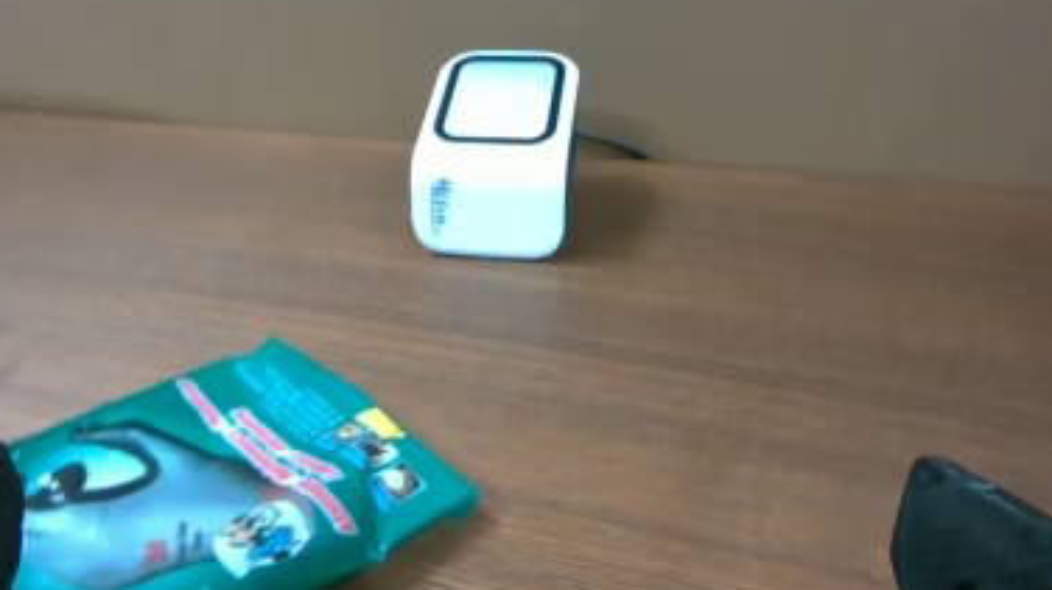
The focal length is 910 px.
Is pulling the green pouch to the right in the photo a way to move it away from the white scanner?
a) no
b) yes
a
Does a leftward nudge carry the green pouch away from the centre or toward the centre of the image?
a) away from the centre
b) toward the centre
a
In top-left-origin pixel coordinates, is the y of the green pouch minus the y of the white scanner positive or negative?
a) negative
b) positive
b
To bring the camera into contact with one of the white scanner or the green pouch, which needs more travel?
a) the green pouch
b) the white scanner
b
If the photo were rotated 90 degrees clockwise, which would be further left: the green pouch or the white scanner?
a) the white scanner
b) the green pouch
b
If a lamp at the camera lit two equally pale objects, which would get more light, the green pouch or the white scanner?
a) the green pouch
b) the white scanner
a
